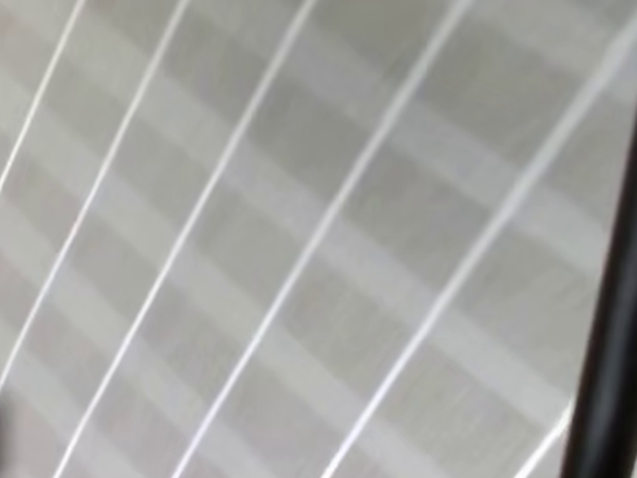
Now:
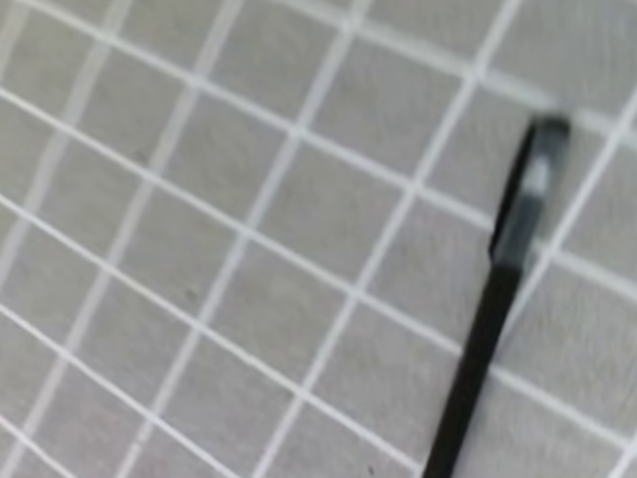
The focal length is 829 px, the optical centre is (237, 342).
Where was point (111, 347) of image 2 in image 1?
[293, 131]
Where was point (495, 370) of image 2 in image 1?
out of view
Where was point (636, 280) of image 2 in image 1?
out of view
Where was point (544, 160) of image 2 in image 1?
out of view
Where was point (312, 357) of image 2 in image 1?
[552, 138]
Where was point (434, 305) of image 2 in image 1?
out of view
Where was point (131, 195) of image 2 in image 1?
out of view
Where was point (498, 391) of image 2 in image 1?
out of view
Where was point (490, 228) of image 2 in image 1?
out of view
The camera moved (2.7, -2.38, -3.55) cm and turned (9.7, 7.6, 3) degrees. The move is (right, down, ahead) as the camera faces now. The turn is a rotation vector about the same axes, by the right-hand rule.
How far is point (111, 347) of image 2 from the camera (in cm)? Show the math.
Same point in image 1: (293, 131)
Lens distortion: small
Without the rotation = (293, 131) rotated by (-9.7, -7.6, -3) degrees = (175, 276)
Parallax in y = 276 - 347 = -71 px
Pixels from centre = 276 - 342 = -66 px
Depth = (focal length * move down - pixels from centre * move ahead) / parallax = (829 * (-2.38) - (-66) * (-3.55)) / (-71) = (-1973.02 - 234.3) / (-71) = -2207.32 / (-71) = 31.1 cm
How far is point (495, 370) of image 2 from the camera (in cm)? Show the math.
Same point in image 1: out of view, so can't triangulate
Estimated depth ≈ 25.1 cm
